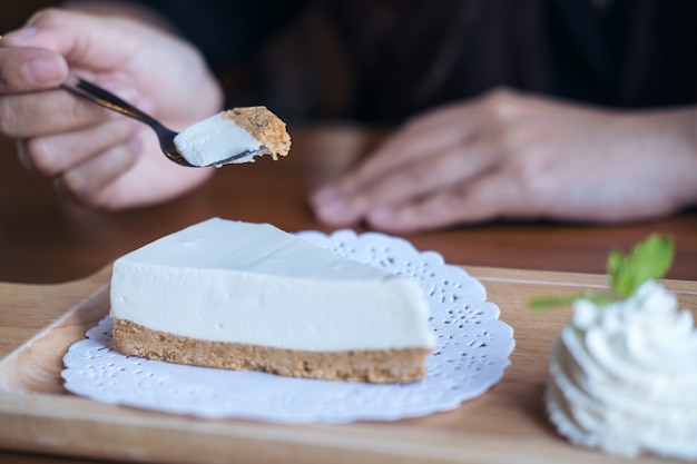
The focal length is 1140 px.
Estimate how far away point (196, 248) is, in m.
0.367
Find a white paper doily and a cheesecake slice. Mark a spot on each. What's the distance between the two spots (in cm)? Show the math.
White paper doily: at (320, 401), depth ≈ 32.6 cm
Cheesecake slice: at (268, 307), depth ≈ 35.0 cm
Difference in the image plane ≈ 3.0 cm
Depth difference = 35.0 - 32.6 = 2.4 cm
Straight-line distance = √(difference in the image plane² + depth difference²) = √(3.0² + 2.4²) = 3.8 cm
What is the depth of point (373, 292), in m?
0.342
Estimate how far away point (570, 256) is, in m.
0.442
